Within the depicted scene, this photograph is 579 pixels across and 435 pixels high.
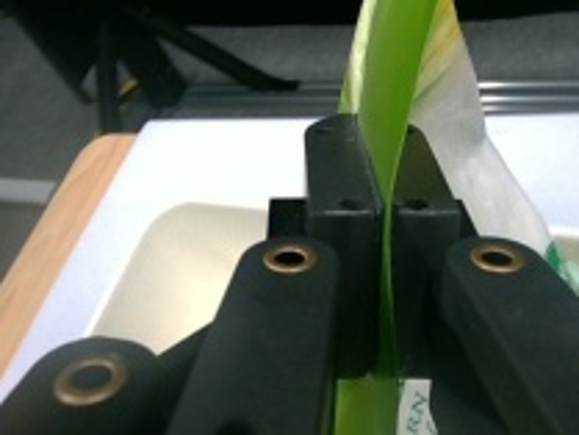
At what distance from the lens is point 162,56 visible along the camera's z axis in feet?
5.010

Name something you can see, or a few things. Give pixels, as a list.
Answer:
- snack bag (408, 29)

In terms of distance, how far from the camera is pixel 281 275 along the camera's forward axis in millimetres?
75

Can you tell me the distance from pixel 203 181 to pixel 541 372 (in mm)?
407

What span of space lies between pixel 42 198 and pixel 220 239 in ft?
4.606

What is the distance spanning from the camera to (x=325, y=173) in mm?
98

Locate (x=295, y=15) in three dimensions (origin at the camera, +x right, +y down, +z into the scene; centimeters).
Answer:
(1.3, -42.7, 125.4)

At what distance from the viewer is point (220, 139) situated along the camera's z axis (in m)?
0.468

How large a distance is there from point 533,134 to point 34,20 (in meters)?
1.227

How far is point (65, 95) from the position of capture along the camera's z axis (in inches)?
73.99

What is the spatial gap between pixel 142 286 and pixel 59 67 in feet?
4.106

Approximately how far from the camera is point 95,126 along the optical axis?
1717 mm

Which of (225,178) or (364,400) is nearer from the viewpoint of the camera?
(364,400)

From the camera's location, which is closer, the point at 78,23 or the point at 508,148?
the point at 508,148

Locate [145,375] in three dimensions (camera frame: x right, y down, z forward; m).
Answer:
(-0.014, 0.016, 0.062)

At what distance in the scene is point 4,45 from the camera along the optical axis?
2237mm

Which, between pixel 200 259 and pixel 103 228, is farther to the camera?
pixel 103 228

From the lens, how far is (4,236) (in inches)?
62.67
